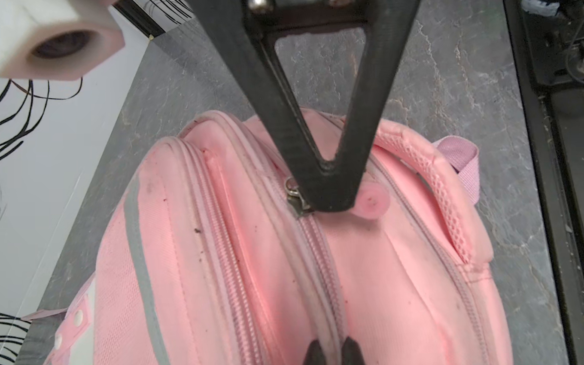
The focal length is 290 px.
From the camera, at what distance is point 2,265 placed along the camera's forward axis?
552mm

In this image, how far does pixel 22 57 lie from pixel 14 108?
63.4 centimetres

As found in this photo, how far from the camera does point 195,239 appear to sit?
0.126 meters

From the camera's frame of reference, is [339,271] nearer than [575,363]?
Yes

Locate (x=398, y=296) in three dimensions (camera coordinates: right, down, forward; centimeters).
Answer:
(4.2, 4.1, 10.6)

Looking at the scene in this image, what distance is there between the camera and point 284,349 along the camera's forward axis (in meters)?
0.099

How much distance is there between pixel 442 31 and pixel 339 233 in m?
0.293

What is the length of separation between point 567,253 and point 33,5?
0.951ft

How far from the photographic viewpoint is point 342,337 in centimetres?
9.7

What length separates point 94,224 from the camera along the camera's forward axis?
546 millimetres

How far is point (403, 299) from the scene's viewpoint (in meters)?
0.105

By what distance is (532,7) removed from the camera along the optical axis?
236 mm

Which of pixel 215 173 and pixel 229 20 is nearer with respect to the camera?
pixel 229 20

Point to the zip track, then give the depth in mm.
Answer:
[317,266], 107 mm

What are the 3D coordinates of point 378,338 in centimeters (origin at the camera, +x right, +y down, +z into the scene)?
(3.2, 5.4, 10.1)

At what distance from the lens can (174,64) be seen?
0.629 metres

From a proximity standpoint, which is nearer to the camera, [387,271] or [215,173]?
[387,271]

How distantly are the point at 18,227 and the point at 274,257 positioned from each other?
65.1cm
